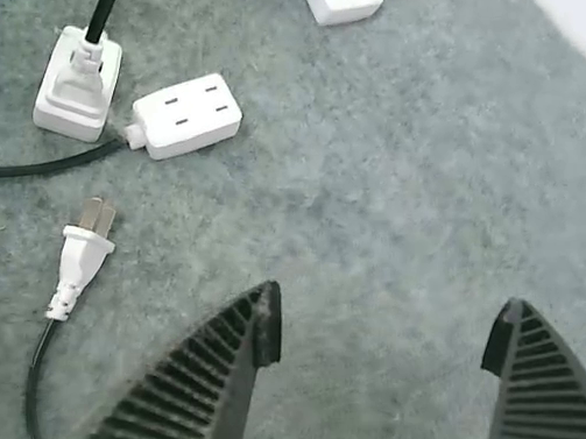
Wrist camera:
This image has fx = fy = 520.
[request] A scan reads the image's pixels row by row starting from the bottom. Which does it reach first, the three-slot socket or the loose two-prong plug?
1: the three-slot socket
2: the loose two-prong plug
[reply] 2
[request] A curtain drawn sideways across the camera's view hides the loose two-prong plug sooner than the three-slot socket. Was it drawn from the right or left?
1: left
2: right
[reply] 1
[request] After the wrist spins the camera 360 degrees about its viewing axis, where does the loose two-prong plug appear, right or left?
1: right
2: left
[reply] 2
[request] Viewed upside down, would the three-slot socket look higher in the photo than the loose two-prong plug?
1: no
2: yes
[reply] 1
